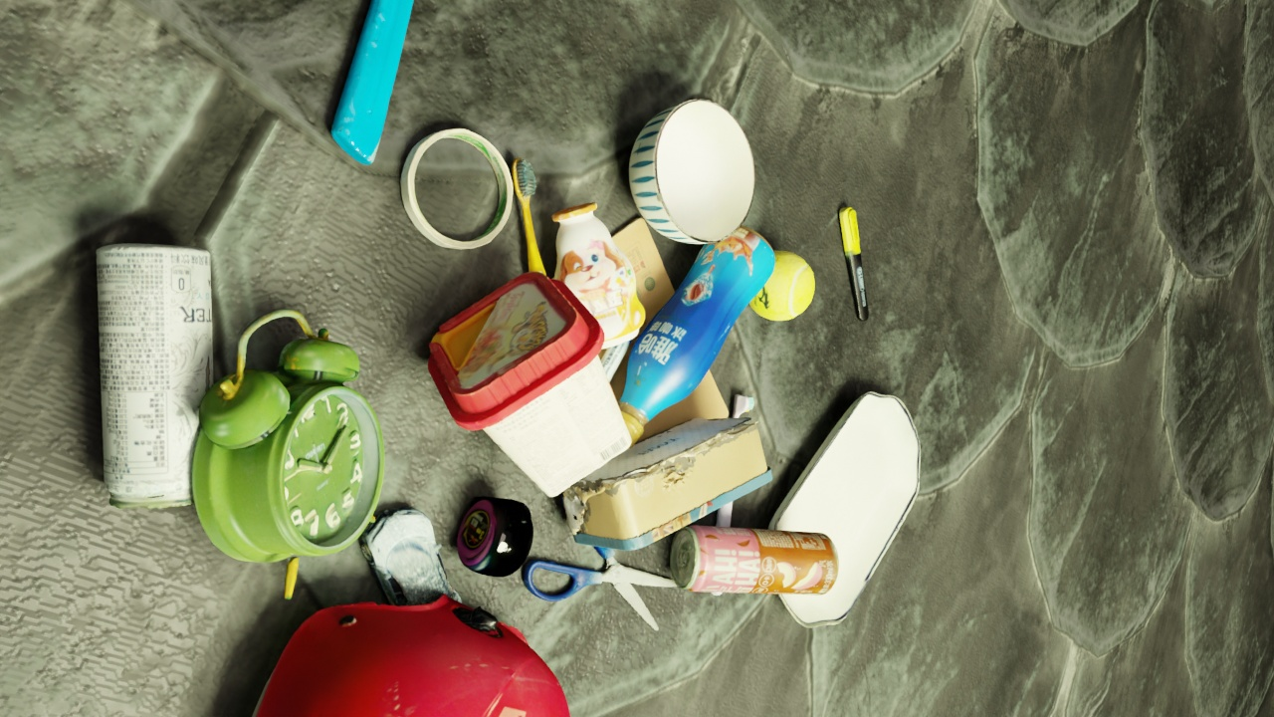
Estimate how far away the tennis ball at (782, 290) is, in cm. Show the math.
Edges: (801, 257), (770, 320)
Real size ≈ 6.6 cm
Apparent size = sqrt((801 - 770)^2 + (320 - 257)^2) = 70 px
Focal length ≈ 910 px
Depth = focal length * real size / apparent size = 910 * 6.6 / 70 = 85.8 cm
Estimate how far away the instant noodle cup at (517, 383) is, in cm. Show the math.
Edges: (480, 300), (592, 473)
Real size ≈ 14.8 cm
Apparent size = sqrt((592 - 480)^2 + (473 - 300)^2) = 206 px
Depth = focal length * real size / apparent size = 910 * 14.8 / 206 = 65.4 cm
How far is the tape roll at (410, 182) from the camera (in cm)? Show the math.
Edges: (456, 128), (456, 250)
Real size ≈ 8.9 cm
Apparent size = 250 - 128 = 122 px
Depth = focal length * real size / apparent size = 910 * 8.9 / 122 = 66.4 cm
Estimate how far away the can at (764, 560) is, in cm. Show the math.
Edges: (669, 557), (837, 567)
Real size ≈ 15.2 cm
Apparent size = sqrt((837 - 669)^2 + (567 - 557)^2) = 168 px
Depth = focal length * real size / apparent size = 910 * 15.2 / 168 = 82.3 cm
